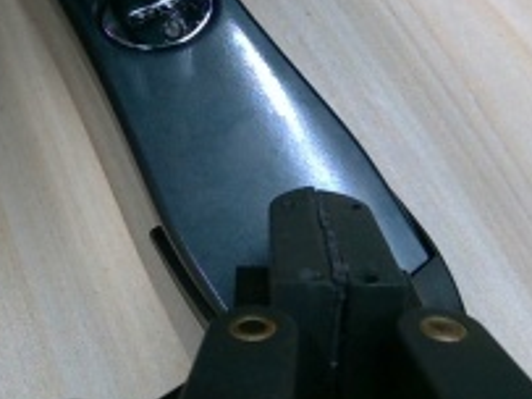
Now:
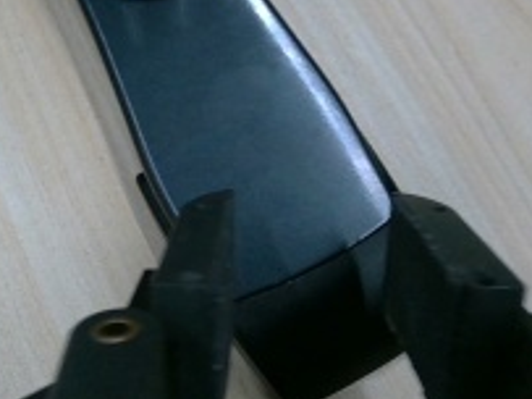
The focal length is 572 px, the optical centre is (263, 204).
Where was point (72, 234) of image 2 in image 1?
[81, 273]
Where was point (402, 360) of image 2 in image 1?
out of view
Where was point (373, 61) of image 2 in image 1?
[393, 108]
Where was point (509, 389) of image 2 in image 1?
on the gripper
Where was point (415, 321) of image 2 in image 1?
on the gripper
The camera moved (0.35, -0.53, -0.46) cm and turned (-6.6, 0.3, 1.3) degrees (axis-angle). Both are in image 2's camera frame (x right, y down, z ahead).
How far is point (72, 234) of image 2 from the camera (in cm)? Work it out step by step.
In image 1: (81, 273)
Lens distortion: small
Corrected for the turn = (81, 273) rotated by (6.6, -0.3, -1.3) degrees = (80, 211)
Parallax in y = 211 - 234 = -23 px
Pixels from centre = 211 - 204 = 7 px
Depth = (focal length × move down - pixels from centre × move ahead) / parallax = (572 × (-0.53) - 7 × (-0.46)) / (-23) = (-303.16 - (-3.22)) / (-23) = -299.94 / (-23) = 13.0 cm
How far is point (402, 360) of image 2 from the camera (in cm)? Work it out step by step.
In image 1: out of view, so can't triangulate
Estimated depth ≈ 12.9 cm
